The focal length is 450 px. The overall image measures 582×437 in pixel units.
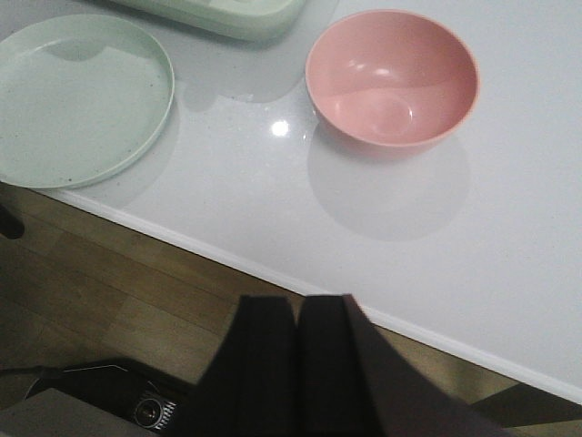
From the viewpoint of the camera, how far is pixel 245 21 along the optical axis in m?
0.380

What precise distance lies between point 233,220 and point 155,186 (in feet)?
0.241

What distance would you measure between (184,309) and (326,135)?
2.660ft

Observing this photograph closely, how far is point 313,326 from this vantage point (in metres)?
0.095

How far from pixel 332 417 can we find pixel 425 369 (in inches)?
42.94

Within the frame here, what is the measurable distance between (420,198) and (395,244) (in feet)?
0.156

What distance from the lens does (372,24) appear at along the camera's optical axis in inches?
14.83

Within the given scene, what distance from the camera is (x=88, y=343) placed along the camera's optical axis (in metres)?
1.059

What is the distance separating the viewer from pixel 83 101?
0.406 meters

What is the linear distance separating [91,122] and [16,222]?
37.05 inches

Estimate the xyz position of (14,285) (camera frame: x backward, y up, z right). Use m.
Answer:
(-1.118, -0.191, -0.679)

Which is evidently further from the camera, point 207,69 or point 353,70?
point 207,69

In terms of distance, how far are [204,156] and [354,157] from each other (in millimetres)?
130

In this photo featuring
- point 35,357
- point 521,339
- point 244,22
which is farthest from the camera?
point 35,357

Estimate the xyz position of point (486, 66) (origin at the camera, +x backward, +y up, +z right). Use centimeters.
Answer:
(-42.7, 13.3, 18.7)

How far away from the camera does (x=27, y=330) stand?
1072mm

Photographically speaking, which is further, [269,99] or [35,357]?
[35,357]

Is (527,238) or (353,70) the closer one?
(527,238)

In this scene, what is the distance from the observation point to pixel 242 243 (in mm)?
357

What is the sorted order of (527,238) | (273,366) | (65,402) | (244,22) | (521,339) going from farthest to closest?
(65,402) → (244,22) → (527,238) → (521,339) → (273,366)

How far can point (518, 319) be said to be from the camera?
330 millimetres

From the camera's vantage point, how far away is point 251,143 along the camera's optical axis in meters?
0.394

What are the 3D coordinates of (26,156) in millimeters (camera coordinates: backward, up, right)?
(-383, 44, -222)
